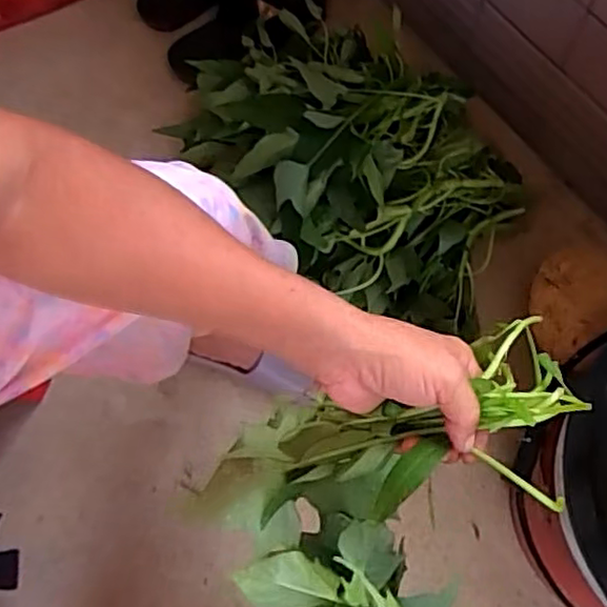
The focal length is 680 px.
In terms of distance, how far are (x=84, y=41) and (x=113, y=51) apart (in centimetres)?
4.9

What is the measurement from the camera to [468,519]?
2.652ft

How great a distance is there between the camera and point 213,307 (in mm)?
389

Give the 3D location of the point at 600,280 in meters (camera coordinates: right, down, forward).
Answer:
(0.338, -0.026, 0.749)

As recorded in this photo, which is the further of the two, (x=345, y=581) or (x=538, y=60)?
(x=538, y=60)

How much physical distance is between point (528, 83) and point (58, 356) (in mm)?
705

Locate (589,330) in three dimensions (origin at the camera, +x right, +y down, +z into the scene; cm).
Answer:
(32.3, 3.1, 74.8)

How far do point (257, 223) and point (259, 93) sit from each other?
37.9cm

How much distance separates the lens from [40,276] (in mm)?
389

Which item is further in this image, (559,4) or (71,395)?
(71,395)

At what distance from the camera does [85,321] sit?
0.44 metres

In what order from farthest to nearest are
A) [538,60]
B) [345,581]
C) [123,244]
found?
[538,60], [345,581], [123,244]

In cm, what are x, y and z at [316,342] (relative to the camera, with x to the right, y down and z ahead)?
(0.8, 2.2, 39.0)

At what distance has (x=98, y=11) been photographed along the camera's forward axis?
1041 millimetres

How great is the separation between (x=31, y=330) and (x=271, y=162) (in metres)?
0.42

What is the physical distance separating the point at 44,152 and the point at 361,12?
80.0 centimetres

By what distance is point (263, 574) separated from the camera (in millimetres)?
431

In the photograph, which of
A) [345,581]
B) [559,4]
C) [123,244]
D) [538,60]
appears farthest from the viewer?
[538,60]

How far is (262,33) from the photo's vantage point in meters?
0.89

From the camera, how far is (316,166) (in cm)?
77.0

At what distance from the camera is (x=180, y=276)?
0.38m

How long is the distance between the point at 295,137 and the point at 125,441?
0.41 m

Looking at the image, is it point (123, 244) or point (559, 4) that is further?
point (559, 4)
